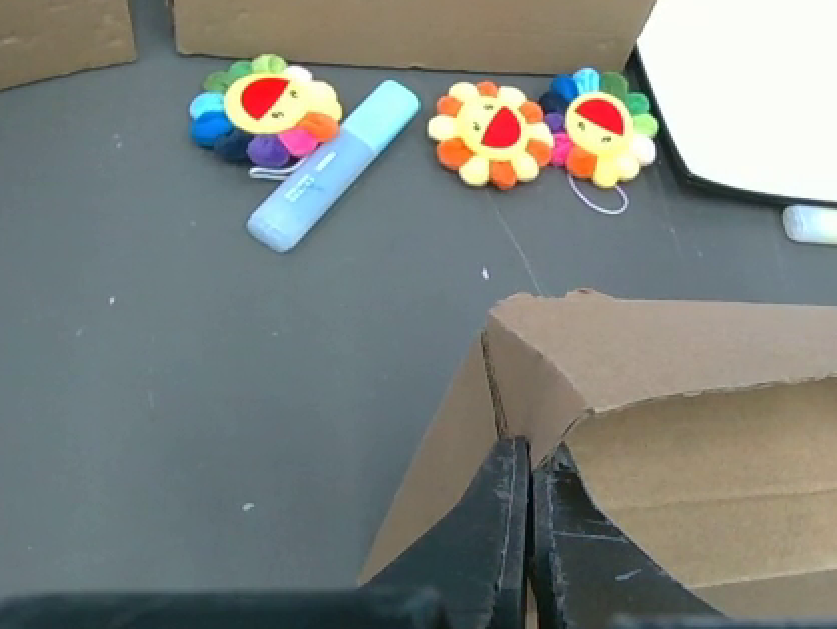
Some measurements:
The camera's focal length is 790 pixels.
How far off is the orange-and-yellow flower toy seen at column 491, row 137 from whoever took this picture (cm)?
41.2 cm.

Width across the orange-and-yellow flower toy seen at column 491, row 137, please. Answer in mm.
65 mm.

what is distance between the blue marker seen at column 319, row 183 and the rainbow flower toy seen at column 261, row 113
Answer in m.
0.046 m.

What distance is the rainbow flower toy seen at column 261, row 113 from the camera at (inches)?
14.7 in.

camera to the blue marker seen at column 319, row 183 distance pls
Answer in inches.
14.6 in.

